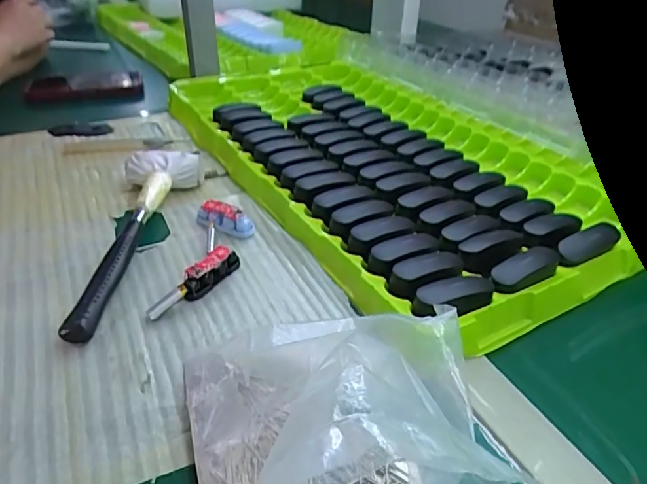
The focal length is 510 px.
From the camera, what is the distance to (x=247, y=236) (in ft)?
1.544

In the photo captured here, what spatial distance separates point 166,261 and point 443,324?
0.811 feet

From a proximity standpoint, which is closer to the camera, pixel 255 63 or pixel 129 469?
pixel 129 469

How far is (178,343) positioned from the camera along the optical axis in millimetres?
361

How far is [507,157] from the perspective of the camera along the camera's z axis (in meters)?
0.602

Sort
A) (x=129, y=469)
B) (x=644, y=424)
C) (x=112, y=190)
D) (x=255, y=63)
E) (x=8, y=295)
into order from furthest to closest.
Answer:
(x=255, y=63) → (x=112, y=190) → (x=8, y=295) → (x=644, y=424) → (x=129, y=469)

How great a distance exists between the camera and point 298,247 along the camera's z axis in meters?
0.455

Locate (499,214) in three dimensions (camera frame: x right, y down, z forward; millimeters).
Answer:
(163, -25, 468)

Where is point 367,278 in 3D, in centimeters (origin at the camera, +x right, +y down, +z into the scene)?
(3.4, 2.8, 39.0)

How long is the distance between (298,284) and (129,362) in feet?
0.464

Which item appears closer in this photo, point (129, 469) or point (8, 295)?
point (129, 469)

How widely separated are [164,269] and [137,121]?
323 mm

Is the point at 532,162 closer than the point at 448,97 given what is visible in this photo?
Yes

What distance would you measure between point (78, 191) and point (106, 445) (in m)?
0.317

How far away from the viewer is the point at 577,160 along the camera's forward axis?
0.593 metres

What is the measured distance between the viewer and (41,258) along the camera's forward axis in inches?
17.35

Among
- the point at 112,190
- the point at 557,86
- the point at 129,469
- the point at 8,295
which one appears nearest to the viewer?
the point at 129,469

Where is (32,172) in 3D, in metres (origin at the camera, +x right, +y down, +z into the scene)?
(-0.316, -0.076, 0.549)

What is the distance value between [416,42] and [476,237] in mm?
587

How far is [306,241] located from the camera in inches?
17.92

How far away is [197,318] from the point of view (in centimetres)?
38.8

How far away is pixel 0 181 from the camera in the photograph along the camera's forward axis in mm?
546

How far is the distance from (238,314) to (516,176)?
0.370 metres
